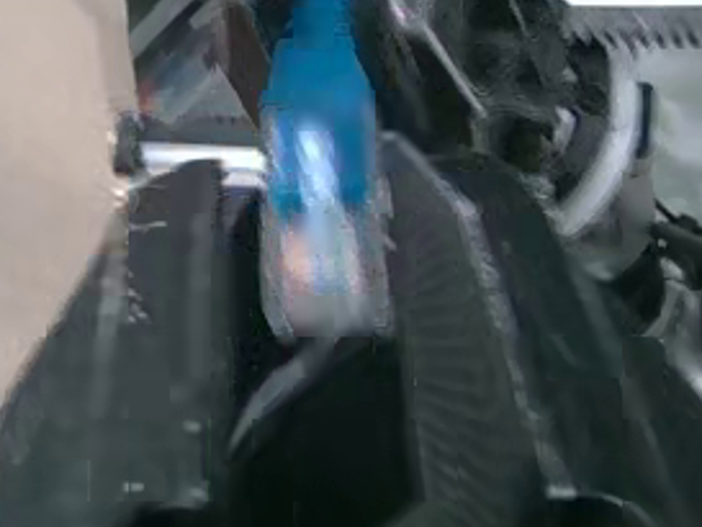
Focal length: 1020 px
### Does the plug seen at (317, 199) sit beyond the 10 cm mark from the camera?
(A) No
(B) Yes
A

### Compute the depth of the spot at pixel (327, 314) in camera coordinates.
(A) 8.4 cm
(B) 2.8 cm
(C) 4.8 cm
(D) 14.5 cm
A

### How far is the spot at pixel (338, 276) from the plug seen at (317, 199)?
0.7 cm

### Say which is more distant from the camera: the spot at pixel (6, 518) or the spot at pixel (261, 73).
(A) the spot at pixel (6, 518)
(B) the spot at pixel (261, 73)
B

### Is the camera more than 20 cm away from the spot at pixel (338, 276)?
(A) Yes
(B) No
B

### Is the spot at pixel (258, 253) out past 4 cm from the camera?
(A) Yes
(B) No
A

